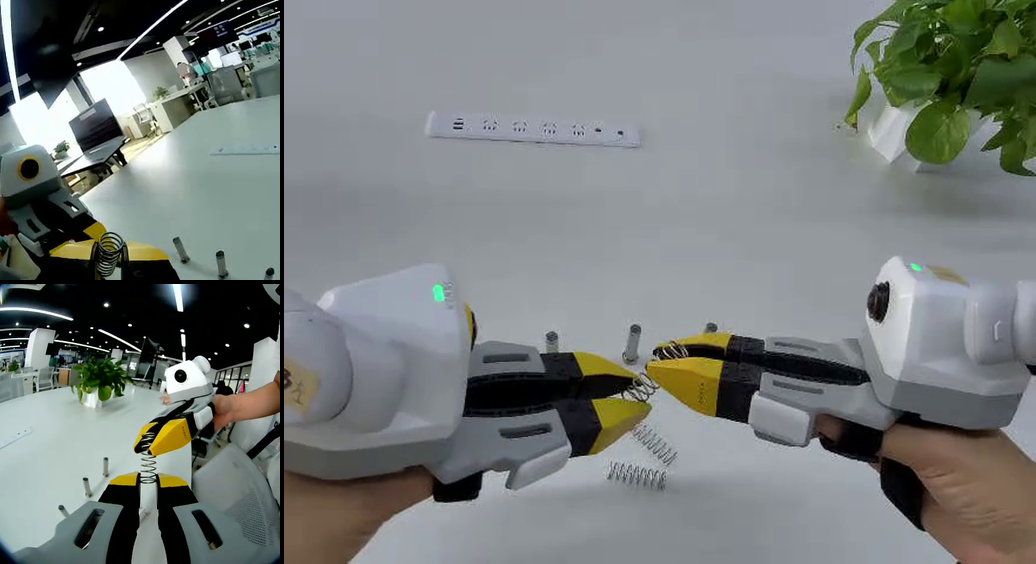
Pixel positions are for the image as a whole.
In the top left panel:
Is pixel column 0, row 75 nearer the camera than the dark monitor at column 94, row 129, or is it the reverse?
Going with the dark monitor at column 94, row 129.
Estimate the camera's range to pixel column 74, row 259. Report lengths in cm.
Maybe 7.1 centimetres.
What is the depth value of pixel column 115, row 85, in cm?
Somewhere near 493.6 centimetres.
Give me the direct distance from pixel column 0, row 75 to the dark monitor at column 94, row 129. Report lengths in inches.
approx 119.6 inches
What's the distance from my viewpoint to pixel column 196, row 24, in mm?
5019 millimetres or so.
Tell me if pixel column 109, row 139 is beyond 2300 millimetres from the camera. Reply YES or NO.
NO
